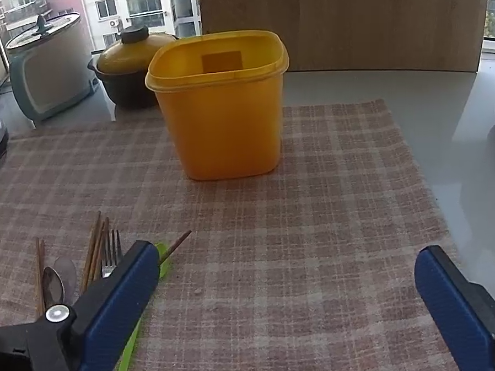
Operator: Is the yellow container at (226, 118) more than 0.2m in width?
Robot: nope
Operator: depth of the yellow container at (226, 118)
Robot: 0.334m
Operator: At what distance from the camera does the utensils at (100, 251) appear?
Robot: 0.311m
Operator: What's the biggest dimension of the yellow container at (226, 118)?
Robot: 0.176m
